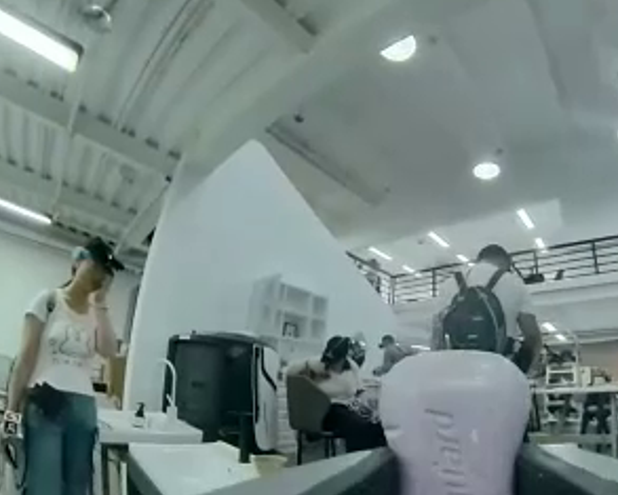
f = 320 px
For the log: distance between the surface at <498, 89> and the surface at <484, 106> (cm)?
42.4 cm
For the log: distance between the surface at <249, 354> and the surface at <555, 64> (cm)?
525.0 cm
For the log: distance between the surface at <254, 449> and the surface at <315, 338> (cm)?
192.0 cm
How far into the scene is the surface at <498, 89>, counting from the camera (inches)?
165.9 in
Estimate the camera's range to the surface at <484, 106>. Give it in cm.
460.7 cm
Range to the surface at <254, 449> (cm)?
195.9 cm
